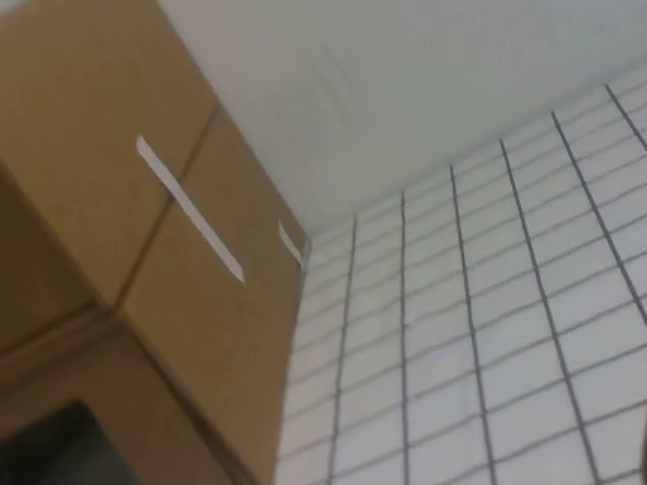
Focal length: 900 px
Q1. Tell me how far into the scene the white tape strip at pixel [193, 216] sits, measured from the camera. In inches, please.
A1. Roughly 23.9 in from the viewpoint.

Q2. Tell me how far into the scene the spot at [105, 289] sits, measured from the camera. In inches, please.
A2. Roughly 18.3 in from the viewpoint.

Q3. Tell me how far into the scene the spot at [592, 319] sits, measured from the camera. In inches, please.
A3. Roughly 19.3 in from the viewpoint.

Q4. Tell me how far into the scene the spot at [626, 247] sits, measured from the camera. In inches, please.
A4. Roughly 20.8 in from the viewpoint.

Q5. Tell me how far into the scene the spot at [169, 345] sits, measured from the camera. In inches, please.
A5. Roughly 19.4 in from the viewpoint.

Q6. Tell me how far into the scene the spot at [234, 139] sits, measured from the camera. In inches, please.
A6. Roughly 30.1 in from the viewpoint.

